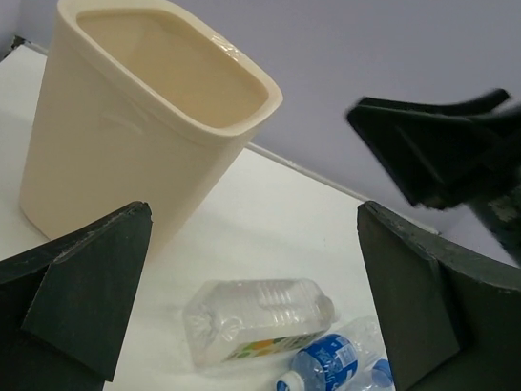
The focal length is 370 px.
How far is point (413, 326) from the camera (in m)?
0.096
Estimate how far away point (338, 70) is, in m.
0.770
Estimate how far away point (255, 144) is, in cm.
87.9
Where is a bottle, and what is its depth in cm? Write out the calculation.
Pixel: (235, 319)
Edge pixels: (253, 281), (265, 355)
Size in the image = sqrt((265 - 253)^2 + (355 - 281)^2) = 75 px
Physical size ≈ 8.9 cm
Distance = focal length * physical size / size in the image = 370 * 8.9 / 75 = 43.9 cm
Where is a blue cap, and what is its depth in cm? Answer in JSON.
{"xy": [382, 371], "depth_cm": 53.4}
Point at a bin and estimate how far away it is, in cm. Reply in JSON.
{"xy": [150, 104], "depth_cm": 29.1}
